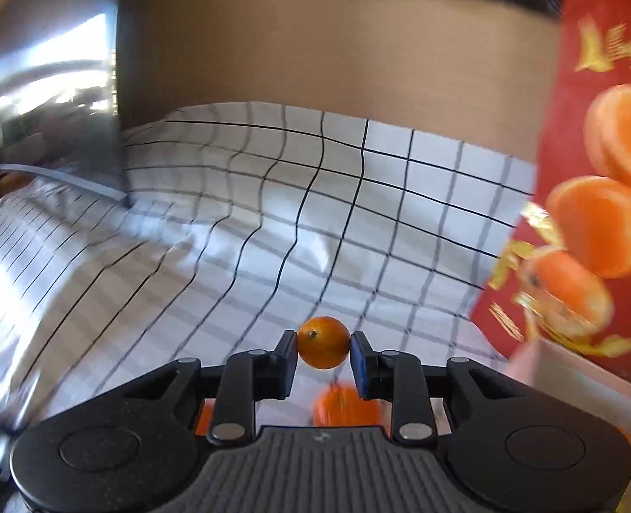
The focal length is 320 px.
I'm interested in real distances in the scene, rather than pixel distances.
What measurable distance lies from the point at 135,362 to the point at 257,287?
14.9 cm

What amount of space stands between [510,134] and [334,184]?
0.596ft

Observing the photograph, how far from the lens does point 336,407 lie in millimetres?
200

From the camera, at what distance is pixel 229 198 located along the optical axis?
346 mm

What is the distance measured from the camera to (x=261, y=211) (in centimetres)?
32.7

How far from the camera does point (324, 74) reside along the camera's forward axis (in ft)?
0.922

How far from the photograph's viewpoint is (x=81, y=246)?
29.8 centimetres

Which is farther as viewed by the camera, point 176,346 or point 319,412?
point 176,346

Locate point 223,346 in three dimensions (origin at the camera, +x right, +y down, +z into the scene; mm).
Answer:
(-84, 82, 272)

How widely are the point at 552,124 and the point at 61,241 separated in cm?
51.2

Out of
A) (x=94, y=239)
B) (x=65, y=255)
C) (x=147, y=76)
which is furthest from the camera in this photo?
(x=147, y=76)

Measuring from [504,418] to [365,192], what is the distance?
0.283 metres

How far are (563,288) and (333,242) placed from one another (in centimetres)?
21.2

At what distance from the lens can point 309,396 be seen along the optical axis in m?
0.239

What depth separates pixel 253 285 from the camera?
12.87 inches

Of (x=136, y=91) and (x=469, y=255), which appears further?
(x=136, y=91)

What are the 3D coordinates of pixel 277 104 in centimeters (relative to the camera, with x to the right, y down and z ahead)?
(-4.2, -16.7, 31.9)

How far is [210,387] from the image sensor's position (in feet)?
0.271

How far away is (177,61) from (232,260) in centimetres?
27.0

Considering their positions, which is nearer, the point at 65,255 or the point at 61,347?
the point at 61,347

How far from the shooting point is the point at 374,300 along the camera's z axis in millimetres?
308

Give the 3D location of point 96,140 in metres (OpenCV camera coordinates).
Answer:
(-0.236, -0.126, 0.264)

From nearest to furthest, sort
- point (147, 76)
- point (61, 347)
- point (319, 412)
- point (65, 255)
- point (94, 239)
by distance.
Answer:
point (319, 412), point (61, 347), point (65, 255), point (94, 239), point (147, 76)
